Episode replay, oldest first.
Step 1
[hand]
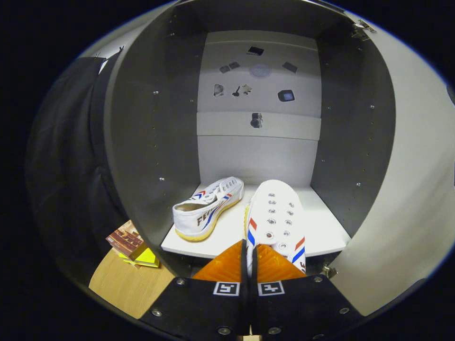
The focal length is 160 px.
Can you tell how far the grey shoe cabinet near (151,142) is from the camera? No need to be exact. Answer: 220 mm
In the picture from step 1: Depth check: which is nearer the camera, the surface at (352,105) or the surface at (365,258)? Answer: the surface at (365,258)
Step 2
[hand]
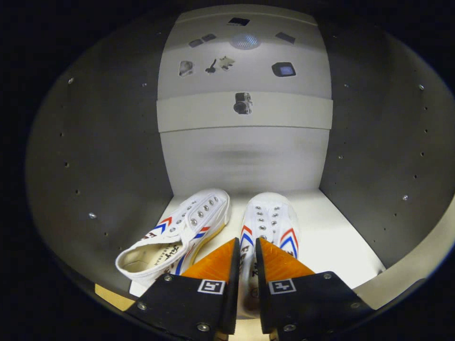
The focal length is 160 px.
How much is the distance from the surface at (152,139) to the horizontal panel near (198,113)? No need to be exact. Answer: 98 mm
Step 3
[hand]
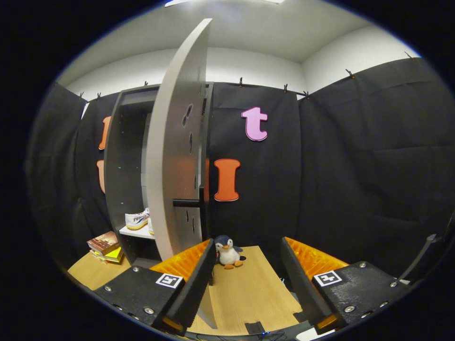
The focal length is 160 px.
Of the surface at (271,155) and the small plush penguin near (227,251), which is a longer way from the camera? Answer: the surface at (271,155)
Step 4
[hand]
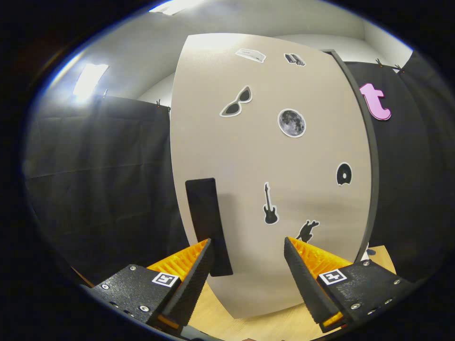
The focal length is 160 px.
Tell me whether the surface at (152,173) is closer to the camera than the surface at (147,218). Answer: nope
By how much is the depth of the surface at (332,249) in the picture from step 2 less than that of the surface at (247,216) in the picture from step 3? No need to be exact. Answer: 826 mm
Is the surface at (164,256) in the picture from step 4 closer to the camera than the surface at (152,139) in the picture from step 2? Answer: nope
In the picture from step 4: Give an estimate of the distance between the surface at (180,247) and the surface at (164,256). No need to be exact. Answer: 176 mm
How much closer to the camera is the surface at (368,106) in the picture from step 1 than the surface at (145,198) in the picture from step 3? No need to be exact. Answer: 597 mm
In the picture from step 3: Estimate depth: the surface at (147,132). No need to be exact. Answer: 749 mm
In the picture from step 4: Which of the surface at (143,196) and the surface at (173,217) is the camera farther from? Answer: the surface at (173,217)
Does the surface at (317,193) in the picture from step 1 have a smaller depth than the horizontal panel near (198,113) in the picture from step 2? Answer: nope
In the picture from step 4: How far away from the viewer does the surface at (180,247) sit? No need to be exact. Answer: 1037 mm
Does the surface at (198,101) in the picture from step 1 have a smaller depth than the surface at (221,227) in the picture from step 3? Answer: yep
